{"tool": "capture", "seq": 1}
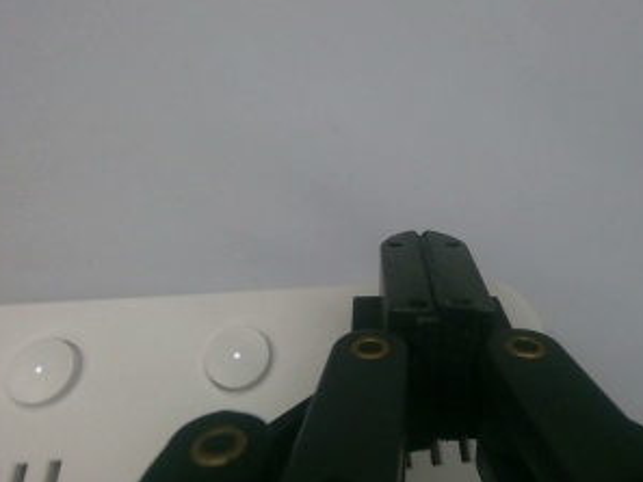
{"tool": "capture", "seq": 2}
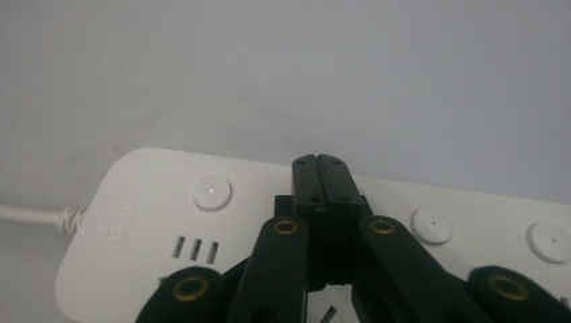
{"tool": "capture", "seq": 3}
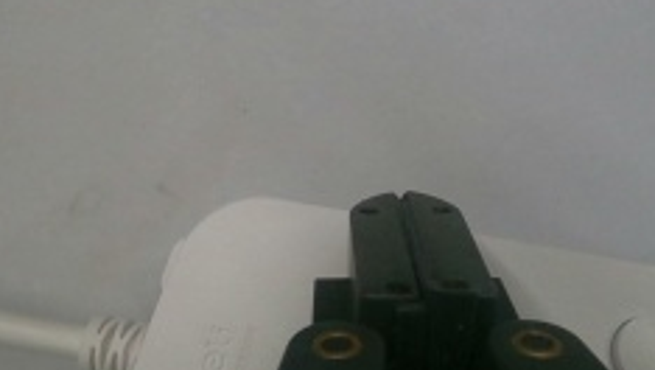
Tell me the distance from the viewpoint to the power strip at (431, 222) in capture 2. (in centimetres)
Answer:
Around 10.8 centimetres
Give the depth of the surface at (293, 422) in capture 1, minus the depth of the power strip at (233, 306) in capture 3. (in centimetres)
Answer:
-4.3 centimetres
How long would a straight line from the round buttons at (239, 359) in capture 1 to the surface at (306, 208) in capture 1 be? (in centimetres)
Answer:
Around 6.9 centimetres
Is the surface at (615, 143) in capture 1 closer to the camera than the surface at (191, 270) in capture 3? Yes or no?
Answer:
No
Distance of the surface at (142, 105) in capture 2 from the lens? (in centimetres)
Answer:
Around 17.1 centimetres
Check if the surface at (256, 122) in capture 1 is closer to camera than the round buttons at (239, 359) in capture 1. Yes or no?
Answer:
No
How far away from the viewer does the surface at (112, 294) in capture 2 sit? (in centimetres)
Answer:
Around 9.7 centimetres
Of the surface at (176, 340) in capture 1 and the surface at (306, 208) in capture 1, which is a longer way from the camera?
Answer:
The surface at (306, 208) in capture 1
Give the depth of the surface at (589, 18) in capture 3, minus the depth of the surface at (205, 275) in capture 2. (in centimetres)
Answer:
11.3 centimetres
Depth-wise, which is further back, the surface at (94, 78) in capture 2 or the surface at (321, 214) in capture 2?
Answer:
The surface at (94, 78) in capture 2
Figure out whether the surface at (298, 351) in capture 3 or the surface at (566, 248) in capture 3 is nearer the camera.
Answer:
The surface at (298, 351) in capture 3
